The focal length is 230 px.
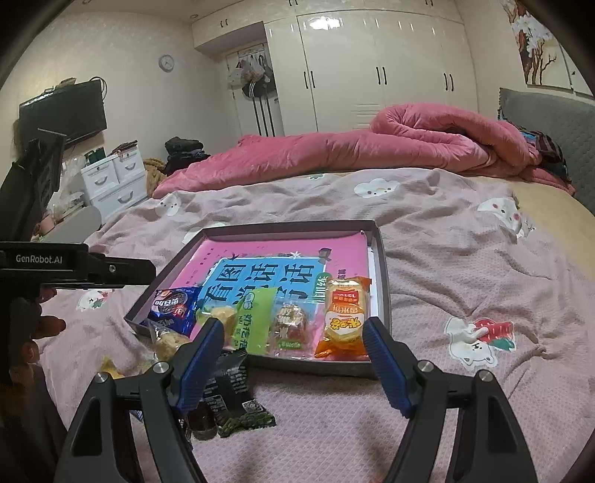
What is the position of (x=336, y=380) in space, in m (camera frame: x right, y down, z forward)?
(0.033, 0.098, 0.165)

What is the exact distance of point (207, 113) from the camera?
238.5cm

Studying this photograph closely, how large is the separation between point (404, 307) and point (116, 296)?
1.405ft

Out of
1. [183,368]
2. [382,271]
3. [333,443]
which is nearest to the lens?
[183,368]

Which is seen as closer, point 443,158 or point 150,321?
point 150,321

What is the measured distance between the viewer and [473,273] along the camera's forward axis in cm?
21.8

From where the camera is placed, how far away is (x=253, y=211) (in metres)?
0.444

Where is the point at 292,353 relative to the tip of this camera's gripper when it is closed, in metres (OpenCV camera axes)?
(-0.004, 0.041, 0.047)

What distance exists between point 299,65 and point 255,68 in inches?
36.22

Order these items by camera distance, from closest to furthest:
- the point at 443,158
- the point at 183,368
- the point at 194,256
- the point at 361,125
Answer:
the point at 183,368
the point at 194,256
the point at 443,158
the point at 361,125

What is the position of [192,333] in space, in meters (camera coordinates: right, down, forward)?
(-0.117, 0.083, 0.231)

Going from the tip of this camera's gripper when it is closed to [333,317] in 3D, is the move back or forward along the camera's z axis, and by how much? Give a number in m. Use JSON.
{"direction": "forward", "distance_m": 0.060}

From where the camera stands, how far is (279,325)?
19.1 cm

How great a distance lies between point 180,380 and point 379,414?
142 mm

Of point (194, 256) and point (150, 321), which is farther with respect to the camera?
point (194, 256)

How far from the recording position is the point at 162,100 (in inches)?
65.11

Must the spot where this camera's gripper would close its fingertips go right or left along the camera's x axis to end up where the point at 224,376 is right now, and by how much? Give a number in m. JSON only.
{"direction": "left", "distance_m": 0.054}

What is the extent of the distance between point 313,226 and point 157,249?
322mm

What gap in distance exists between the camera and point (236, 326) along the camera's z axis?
0.214m

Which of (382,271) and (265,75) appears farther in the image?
(265,75)

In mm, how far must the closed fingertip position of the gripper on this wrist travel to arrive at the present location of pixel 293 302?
81

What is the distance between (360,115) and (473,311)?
2.534 m

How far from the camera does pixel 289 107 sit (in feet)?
7.134

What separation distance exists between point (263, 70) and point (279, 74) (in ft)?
2.323

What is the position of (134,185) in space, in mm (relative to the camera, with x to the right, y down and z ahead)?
(-1151, -532, 1274)

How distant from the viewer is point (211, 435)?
137mm

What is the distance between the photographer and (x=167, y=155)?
75.39 inches
